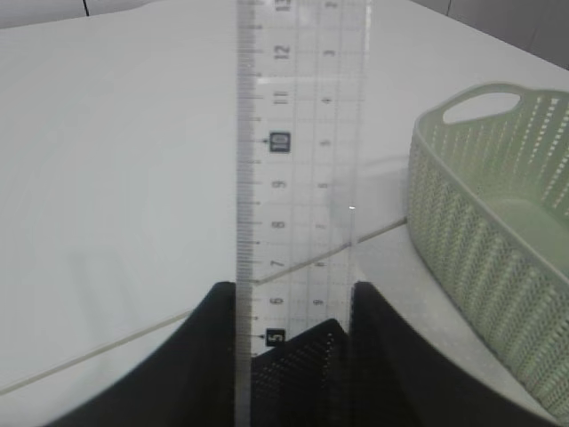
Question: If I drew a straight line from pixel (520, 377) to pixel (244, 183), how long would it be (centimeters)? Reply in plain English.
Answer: Pixel (520, 377) and pixel (244, 183) are 22.2 centimeters apart.

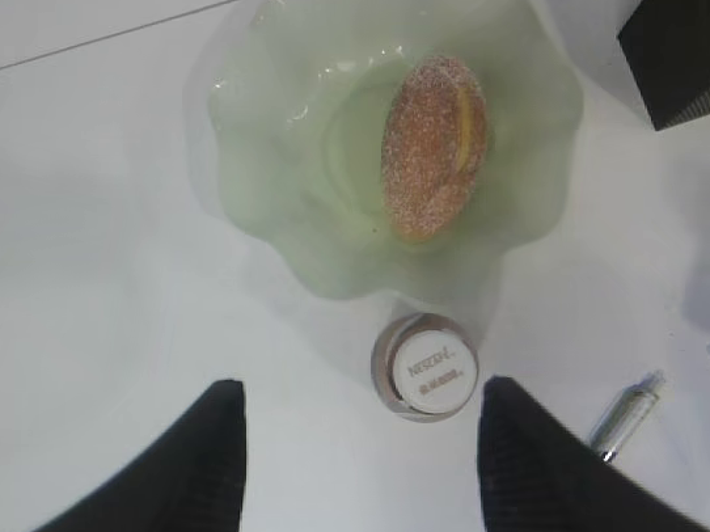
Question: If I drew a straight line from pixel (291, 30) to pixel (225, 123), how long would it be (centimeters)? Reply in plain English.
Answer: Pixel (291, 30) and pixel (225, 123) are 7.3 centimeters apart.

